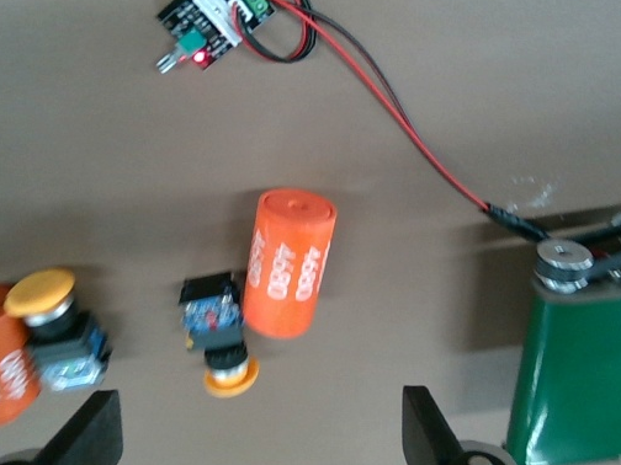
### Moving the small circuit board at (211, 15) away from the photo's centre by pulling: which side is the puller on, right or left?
left

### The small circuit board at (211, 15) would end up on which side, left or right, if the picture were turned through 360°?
left

